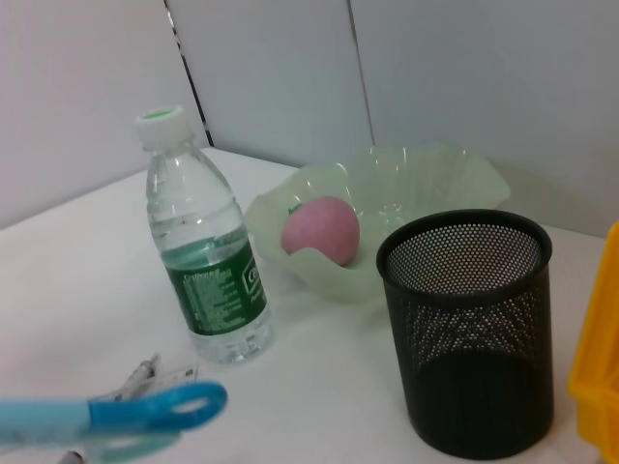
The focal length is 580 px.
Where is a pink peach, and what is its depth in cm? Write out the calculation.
Position in the image: (321, 229)
Opposite edges: (287, 219), (359, 236)
Apparent span = sqrt((359 - 287)^2 + (236 - 219)^2) = 74 px
True span ≈ 6.1 cm
Distance from the camera = focal length * true span / apparent span = 580 * 6.1 / 74 = 47.8 cm
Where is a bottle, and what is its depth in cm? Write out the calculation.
Position in the image: (205, 262)
Opposite edges: (155, 111), (246, 360)
Apparent span = sqrt((246 - 155)^2 + (360 - 111)^2) = 265 px
True span ≈ 17.8 cm
Distance from the camera = focal length * true span / apparent span = 580 * 17.8 / 265 = 39.0 cm
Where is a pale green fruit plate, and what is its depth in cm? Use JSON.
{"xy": [425, 179], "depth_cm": 54.0}
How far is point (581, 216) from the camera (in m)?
0.459
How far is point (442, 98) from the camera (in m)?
0.514
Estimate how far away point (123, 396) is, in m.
0.392
